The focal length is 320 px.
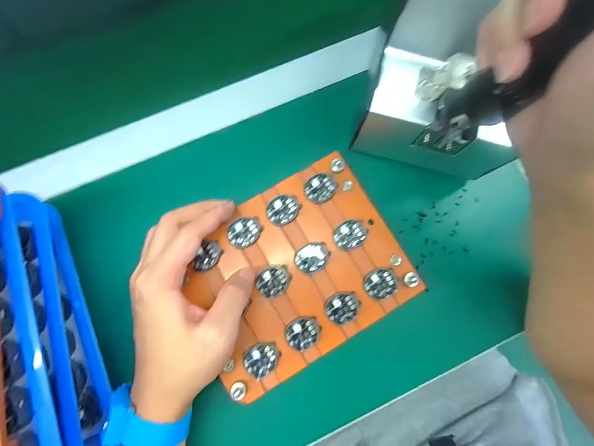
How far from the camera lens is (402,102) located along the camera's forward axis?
0.789 feet

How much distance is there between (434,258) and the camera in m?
0.30

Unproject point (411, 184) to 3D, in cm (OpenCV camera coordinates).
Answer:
(11.2, -3.8, 31.4)

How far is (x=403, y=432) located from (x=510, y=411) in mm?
120

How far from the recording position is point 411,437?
36.8 centimetres

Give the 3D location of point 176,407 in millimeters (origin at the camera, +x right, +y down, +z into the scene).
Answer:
(-79, 121, 209)

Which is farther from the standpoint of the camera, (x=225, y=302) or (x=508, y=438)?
(x=508, y=438)

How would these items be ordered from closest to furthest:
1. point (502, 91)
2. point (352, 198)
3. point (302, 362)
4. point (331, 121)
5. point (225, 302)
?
point (502, 91), point (225, 302), point (302, 362), point (352, 198), point (331, 121)

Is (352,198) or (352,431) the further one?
(352,431)

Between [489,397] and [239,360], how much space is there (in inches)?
12.36

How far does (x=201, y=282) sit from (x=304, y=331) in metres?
0.10

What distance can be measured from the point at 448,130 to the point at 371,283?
0.14 m

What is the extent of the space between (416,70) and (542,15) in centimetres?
11.2

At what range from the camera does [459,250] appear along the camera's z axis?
0.30 meters

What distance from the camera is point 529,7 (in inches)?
5.39

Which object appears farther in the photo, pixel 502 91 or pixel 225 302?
pixel 225 302

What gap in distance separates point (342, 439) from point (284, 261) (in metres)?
0.25

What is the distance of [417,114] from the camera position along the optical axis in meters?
0.24

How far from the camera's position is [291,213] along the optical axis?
28.5cm

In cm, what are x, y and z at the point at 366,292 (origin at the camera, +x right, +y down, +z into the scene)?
(6.0, 6.0, 27.5)

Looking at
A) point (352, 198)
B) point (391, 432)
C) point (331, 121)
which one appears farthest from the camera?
point (391, 432)

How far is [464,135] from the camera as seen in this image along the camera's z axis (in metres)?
0.24

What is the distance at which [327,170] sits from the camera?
0.956ft
